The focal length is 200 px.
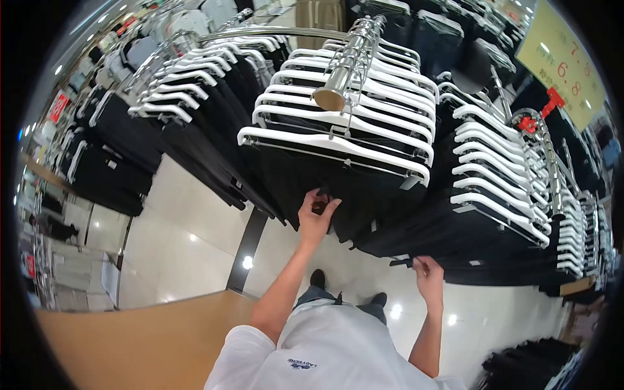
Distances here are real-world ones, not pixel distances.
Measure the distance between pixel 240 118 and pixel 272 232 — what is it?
3.416ft

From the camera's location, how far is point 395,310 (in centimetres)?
281.1

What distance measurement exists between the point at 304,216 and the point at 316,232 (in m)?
0.047

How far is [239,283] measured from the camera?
1.355 meters

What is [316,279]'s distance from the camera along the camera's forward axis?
1.356 metres

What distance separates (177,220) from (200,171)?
110.8 cm

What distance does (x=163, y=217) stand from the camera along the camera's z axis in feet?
5.031

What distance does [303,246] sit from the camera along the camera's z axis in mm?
454

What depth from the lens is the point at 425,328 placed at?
379mm

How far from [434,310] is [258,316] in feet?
1.353

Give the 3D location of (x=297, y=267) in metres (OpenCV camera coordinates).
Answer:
(-0.052, 0.149, 0.444)

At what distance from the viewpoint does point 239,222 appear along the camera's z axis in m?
1.452

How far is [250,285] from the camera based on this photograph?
1360 millimetres

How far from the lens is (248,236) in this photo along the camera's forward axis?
143.9 centimetres

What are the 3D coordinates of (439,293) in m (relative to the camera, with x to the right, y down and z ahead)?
(0.293, 0.221, 0.391)

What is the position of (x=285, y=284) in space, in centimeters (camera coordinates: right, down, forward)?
(-8.0, 18.5, 42.4)
